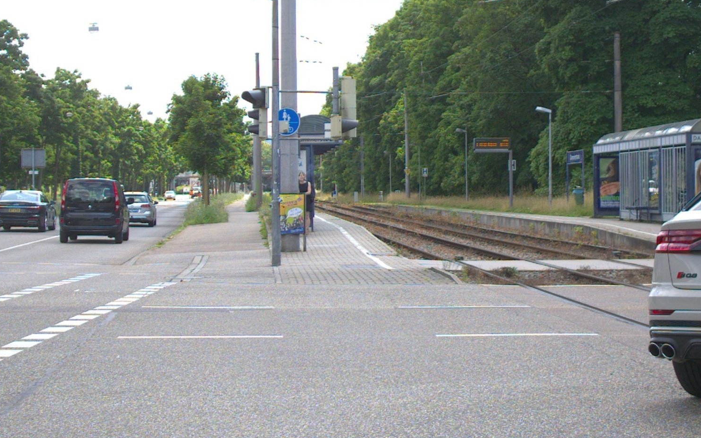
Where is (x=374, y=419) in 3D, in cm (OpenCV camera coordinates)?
(15, 121, 980)

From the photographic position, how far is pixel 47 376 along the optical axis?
1207 centimetres

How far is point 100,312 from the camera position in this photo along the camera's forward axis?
58.8 ft

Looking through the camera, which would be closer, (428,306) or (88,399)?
(88,399)

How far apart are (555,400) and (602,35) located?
6410 centimetres

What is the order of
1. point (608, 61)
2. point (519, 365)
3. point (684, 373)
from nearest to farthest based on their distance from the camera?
1. point (684, 373)
2. point (519, 365)
3. point (608, 61)

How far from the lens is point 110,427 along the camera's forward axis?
955 centimetres

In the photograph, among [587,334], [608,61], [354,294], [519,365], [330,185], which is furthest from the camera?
[608,61]

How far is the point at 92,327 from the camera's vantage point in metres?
16.1

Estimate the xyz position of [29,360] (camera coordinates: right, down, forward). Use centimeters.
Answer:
(-261, 114, 1308)

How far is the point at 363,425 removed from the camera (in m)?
9.58

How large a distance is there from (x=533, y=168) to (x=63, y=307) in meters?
58.4

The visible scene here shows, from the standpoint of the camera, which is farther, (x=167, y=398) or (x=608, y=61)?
(x=608, y=61)

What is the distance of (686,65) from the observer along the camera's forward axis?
76.6 metres

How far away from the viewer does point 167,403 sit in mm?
10564

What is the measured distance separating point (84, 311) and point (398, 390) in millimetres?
7385

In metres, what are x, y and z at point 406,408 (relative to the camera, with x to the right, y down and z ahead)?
(0.36, 1.21, 10.37)

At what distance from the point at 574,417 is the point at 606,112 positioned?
64.8 m

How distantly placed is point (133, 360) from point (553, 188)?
2507 inches

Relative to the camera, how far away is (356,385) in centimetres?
1142

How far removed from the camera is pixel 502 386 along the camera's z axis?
448 inches

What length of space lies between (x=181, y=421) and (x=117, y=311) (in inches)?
325

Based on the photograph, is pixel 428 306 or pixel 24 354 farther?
pixel 428 306
